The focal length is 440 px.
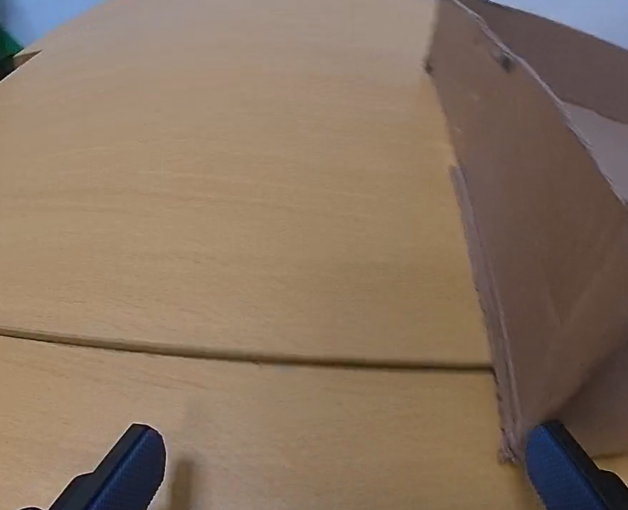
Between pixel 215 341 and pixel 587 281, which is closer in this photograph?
pixel 587 281

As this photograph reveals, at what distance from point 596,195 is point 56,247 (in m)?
0.211

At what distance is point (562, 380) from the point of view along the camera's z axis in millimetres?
99

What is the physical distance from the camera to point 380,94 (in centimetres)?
31.0

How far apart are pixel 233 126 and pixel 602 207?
8.64 inches

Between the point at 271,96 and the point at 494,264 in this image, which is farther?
the point at 271,96

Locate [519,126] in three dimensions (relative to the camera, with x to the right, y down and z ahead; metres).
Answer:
(0.075, -0.049, 0.145)

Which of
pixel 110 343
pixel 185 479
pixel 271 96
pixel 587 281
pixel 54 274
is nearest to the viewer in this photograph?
pixel 587 281

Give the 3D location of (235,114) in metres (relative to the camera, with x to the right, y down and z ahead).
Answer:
(-0.051, -0.091, 0.272)

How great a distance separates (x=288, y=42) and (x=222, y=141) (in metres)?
0.207

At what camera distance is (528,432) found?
4.46 inches

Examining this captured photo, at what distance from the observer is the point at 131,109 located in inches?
10.99

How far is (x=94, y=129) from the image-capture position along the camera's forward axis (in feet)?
0.851

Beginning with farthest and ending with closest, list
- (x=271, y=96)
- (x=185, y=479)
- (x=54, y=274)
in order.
(x=271, y=96) → (x=54, y=274) → (x=185, y=479)

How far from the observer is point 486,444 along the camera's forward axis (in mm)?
130

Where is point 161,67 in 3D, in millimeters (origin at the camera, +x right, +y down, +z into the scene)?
(-132, -162, 338)

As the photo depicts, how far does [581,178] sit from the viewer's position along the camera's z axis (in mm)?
97

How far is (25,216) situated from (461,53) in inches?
10.43

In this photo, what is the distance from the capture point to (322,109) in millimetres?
285

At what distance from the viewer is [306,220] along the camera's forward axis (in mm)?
202

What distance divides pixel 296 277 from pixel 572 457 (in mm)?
122

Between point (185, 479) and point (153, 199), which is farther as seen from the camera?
point (153, 199)

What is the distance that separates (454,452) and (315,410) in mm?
48
